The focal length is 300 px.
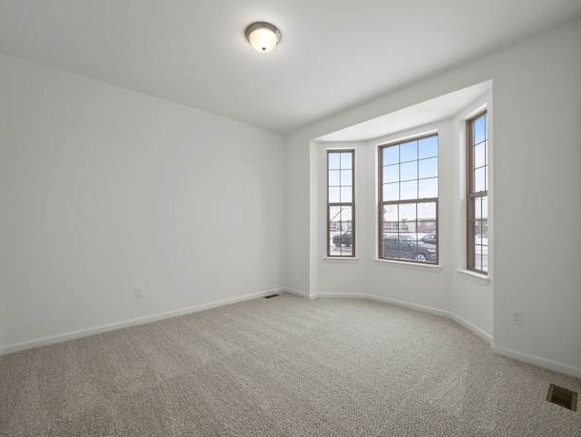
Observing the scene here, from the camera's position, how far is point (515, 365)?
2600mm

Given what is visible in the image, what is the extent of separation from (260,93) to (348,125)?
4.41ft

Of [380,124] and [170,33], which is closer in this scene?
[170,33]

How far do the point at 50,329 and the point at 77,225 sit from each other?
3.63 ft

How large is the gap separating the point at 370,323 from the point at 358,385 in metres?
1.40

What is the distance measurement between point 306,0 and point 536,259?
292 cm

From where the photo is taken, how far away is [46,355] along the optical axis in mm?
2885

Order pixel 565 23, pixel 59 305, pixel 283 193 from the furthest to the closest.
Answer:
pixel 283 193 → pixel 59 305 → pixel 565 23

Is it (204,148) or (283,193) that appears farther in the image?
(283,193)

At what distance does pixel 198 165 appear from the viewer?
4292 millimetres

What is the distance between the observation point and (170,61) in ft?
10.0

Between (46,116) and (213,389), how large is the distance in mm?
3207

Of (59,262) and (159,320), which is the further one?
(159,320)

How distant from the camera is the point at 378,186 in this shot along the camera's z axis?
15.8ft

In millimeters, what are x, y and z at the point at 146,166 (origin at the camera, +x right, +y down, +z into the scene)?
(-1846, -668, 3814)

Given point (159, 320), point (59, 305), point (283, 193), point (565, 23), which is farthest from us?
point (283, 193)

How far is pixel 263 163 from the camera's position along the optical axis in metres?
5.12

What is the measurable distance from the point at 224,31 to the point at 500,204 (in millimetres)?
3013

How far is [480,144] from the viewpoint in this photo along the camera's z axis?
3.49 m

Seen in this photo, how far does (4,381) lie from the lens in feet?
8.03

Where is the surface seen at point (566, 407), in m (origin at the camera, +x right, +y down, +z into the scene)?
(1.91, 1.31, 2.03)

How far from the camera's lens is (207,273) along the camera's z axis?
14.3ft

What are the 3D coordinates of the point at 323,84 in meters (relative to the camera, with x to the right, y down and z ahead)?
(0.40, -1.60, 3.52)
